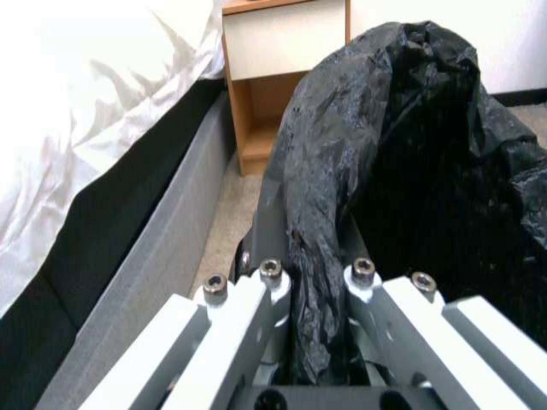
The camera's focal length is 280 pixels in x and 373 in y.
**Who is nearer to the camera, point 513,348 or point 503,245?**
That would be point 513,348.

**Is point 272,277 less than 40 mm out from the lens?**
no

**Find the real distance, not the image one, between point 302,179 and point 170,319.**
roughly 61 mm

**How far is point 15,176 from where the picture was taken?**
The camera is 263 mm from point 15,176.

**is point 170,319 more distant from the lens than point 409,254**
no

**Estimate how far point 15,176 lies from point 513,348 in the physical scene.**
The distance is about 364 mm.

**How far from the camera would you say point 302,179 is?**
Maybe 110 mm.

